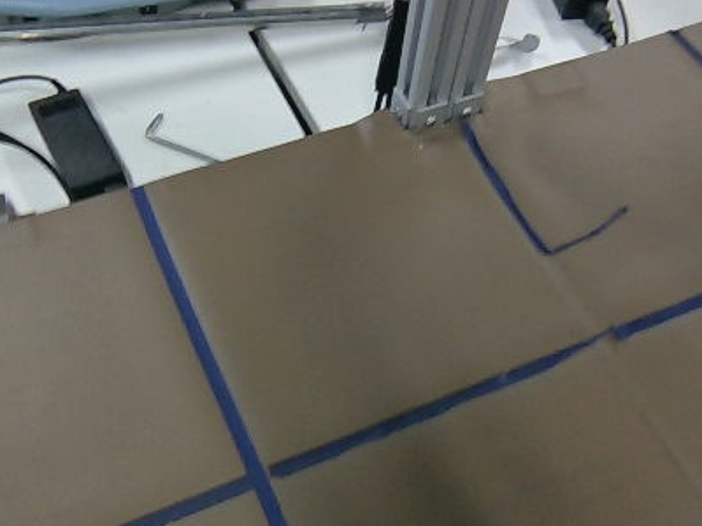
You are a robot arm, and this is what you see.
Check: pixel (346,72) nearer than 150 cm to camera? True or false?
true
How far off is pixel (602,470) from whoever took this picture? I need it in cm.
48.6 cm
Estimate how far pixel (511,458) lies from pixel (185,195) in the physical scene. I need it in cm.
28.3 cm
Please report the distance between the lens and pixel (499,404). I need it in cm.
50.5 cm
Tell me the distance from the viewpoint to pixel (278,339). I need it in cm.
51.8 cm
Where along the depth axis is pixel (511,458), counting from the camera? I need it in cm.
48.6 cm
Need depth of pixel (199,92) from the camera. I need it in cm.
72.7 cm
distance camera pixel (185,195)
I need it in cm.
57.4 cm
